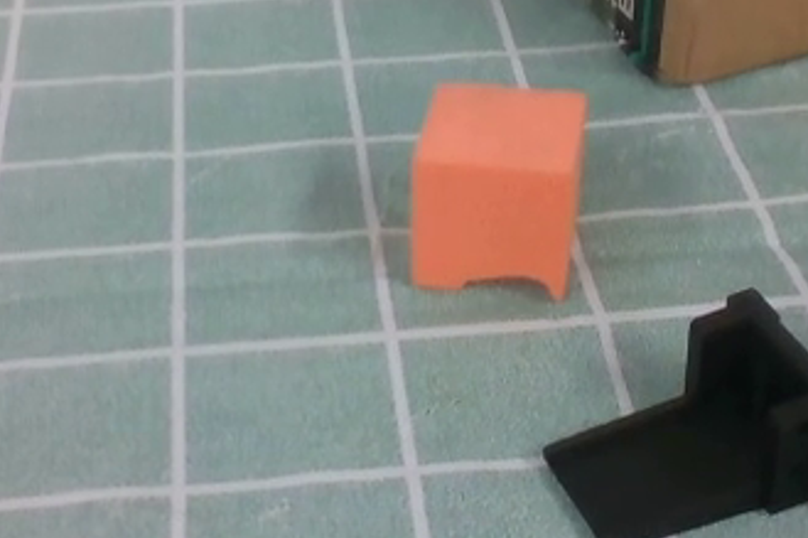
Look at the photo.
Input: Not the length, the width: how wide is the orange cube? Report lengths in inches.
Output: Somewhere near 1.4 inches.
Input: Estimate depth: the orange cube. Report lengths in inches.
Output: Estimated at 13.0 inches.
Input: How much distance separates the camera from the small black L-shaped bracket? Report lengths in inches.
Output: The small black L-shaped bracket sits about 12.2 inches away.
